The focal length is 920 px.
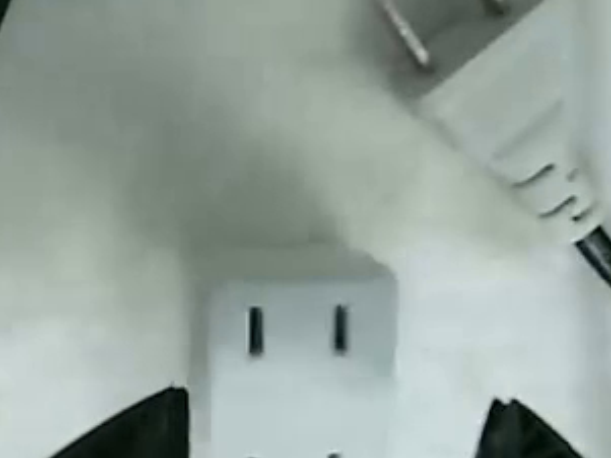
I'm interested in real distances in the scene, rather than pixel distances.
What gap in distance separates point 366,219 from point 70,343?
0.053m

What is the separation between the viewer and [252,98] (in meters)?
0.145

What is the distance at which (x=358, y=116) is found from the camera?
0.496ft

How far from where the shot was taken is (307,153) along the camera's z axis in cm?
15.0

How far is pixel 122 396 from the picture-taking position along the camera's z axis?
15.2 cm

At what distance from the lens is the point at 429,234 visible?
0.160 metres

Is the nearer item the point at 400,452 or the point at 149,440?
the point at 149,440

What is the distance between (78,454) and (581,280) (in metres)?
0.100

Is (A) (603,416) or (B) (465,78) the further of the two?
(A) (603,416)

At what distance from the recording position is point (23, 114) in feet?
0.446

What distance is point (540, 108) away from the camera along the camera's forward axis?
14.7 cm

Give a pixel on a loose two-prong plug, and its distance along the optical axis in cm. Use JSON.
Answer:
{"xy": [471, 39], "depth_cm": 14.5}

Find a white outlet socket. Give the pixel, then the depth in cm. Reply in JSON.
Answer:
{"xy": [289, 436], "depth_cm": 13.6}

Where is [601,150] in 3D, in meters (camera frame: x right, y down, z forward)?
(0.051, -0.013, 0.165)

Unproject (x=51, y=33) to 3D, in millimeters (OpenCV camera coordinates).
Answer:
(-37, -28, 134)

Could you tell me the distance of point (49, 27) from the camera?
134 millimetres

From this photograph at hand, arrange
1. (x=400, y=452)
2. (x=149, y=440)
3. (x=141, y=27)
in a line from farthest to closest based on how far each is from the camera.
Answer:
(x=400, y=452)
(x=141, y=27)
(x=149, y=440)

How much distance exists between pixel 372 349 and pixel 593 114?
5.9 centimetres

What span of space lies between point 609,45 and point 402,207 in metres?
0.043
